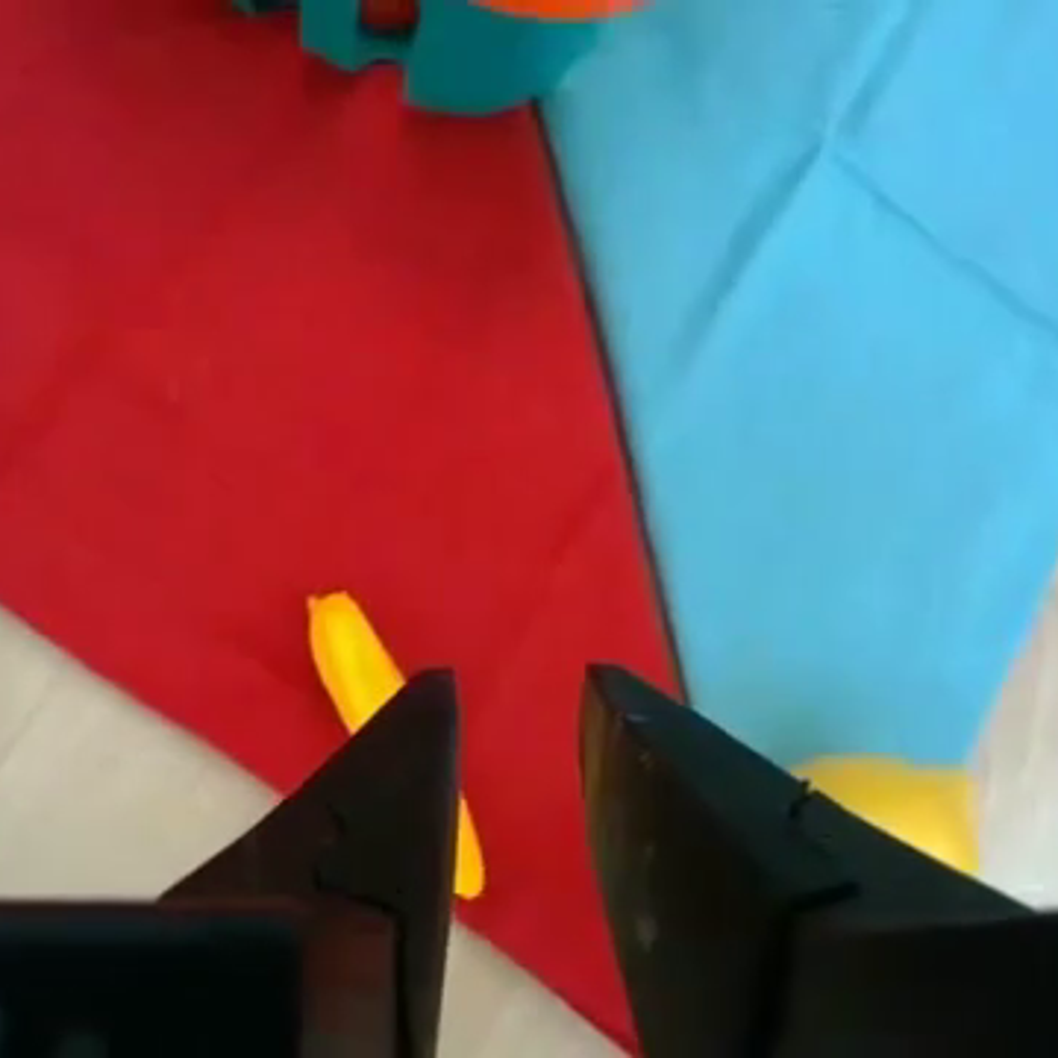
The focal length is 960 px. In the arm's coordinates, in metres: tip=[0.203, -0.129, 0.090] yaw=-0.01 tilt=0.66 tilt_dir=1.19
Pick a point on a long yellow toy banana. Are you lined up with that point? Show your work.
Long yellow toy banana: pixel (360, 677)
Spot straight below the gripper: (329, 746)
Error right in the image ≈ 0.004 m
Error up in the image ≈ 0.014 m
Image right, in the arm's axes = (cos(yaw), sin(yaw)) = (cos(-0.01), sin(-0.01)) = (1.000, -0.010)
Image up, in the arm's axes = (-sin(yaw), cos(yaw)) = (0.010, 1.000)
Move = error right × image right + error up × image up = 0.004 × (1.000, -0.010) + 0.014 × (0.010, 1.000) = (0.004, 0.014) m
New position = tip + move = (0.203, -0.129) + (0.004, 0.014) = (0.207, -0.115) m
Length of the move = √(0.004² + 0.014²) = 0.015 m
Lined up (within 0.02 m)? 0.015 < 0.02, so yes
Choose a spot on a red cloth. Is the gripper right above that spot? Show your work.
Red cloth: pixel (133, 298)
Spot straight below the gripper: (329, 746)
Error right in the image ≈ -0.046 m
Error up in the image ≈ 0.098 m
Image right, in the arm's axes = (cos(yaw), sin(yaw)) = (cos(-0.01), sin(-0.01)) = (1.000, -0.010)
Image up, in the arm's axes = (-sin(yaw), cos(yaw)) = (0.010, 1.000)
Move = error right × image right + error up × image up = -0.046 × (1.000, -0.010) + 0.098 × (0.010, 1.000) = (-0.045, 0.098) m
New position = tip + move = (0.203, -0.129) + (-0.045, 0.098) = (0.158, -0.031) m
Length of the move = √((-0.045)² + 0.098²) = 0.108 m
Lined up (within 0.02 m)? 0.108 ≥ 0.02, so no
